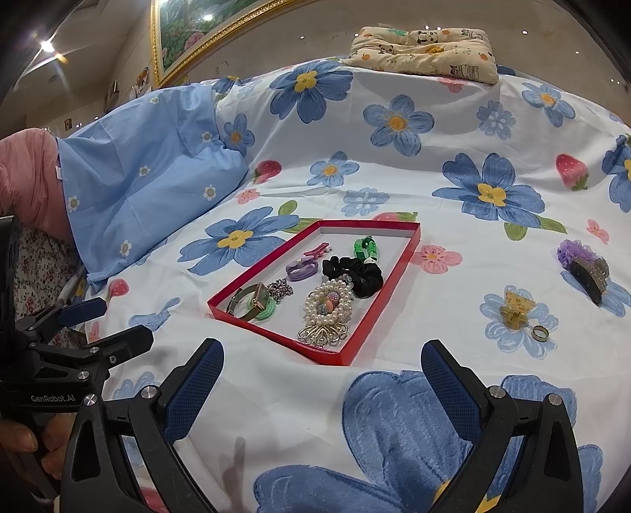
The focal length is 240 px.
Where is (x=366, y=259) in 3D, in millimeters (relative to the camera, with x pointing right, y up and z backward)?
(65, 15, -340)

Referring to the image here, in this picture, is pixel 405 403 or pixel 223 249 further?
pixel 223 249

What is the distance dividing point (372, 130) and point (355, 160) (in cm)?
10.1

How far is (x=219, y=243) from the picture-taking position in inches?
20.51

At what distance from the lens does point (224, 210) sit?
26.33 inches

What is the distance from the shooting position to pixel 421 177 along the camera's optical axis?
0.539m

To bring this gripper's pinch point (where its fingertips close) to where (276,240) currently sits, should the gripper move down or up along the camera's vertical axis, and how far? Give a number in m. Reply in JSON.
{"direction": "up", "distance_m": 0.097}

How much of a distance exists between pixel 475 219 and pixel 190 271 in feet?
1.830

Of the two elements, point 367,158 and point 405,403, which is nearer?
point 405,403

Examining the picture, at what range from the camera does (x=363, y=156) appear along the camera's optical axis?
601 millimetres

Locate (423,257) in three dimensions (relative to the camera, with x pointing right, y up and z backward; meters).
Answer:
(0.154, 0.020, -0.341)

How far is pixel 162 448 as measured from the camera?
0.039m

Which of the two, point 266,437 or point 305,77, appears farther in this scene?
point 305,77

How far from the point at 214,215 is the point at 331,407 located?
2.123ft

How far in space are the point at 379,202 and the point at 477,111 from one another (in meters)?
0.383

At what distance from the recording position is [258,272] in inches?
15.00

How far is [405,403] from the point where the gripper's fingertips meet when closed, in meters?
0.087

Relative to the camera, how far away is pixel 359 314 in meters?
0.267

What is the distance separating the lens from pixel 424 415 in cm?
13.7

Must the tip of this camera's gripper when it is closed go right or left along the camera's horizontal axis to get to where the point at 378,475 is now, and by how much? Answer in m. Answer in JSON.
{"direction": "right", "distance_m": 0.036}

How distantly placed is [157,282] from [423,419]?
490 millimetres

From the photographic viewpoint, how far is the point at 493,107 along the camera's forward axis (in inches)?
15.60

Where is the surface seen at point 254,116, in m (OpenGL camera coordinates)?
(-0.223, 0.521, -0.679)

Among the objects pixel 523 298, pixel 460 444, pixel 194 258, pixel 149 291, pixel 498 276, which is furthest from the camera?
pixel 194 258

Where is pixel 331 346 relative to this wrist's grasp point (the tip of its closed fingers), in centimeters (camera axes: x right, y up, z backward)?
(0.9, -3.9, -10.5)

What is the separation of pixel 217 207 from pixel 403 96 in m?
0.621

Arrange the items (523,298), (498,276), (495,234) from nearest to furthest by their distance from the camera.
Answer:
1. (523,298)
2. (498,276)
3. (495,234)
